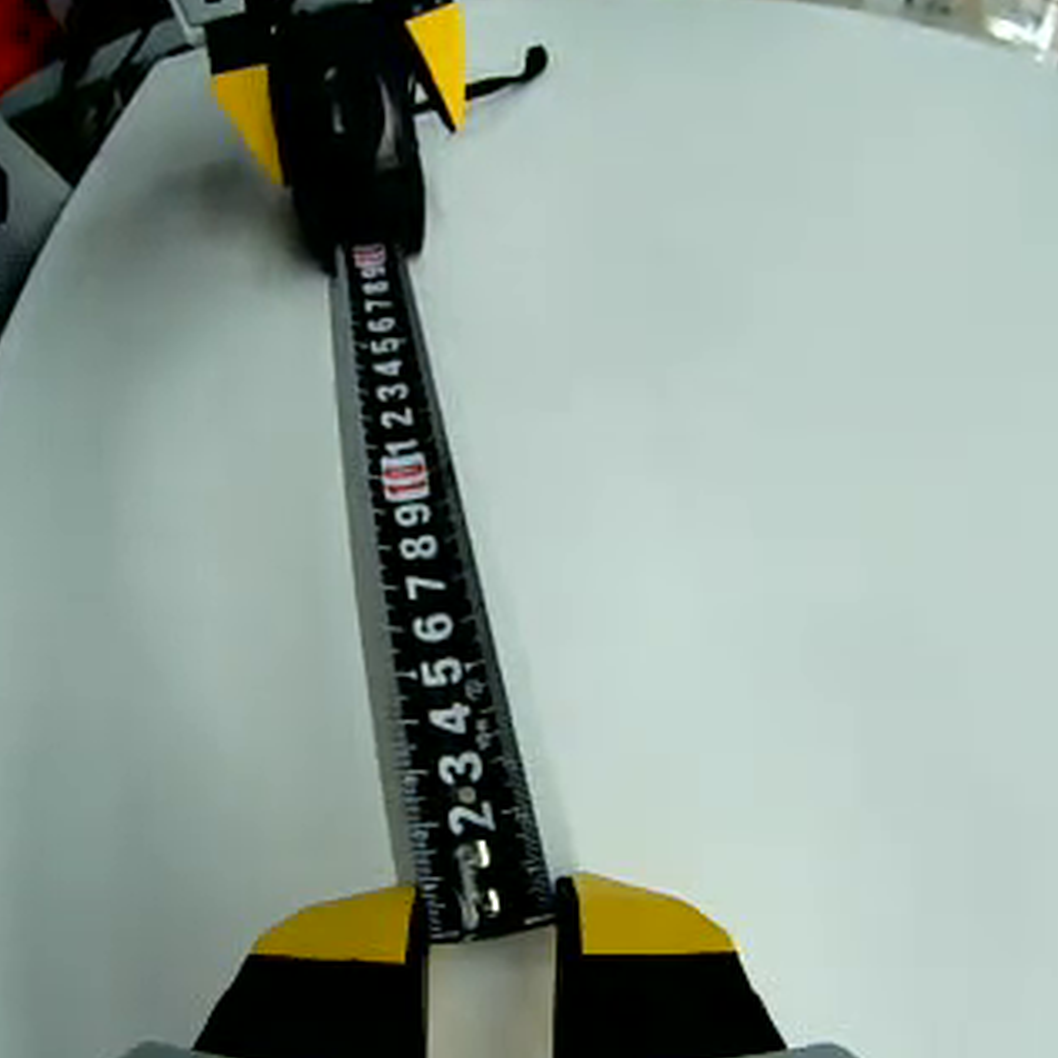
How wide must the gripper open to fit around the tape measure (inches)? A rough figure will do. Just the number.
1
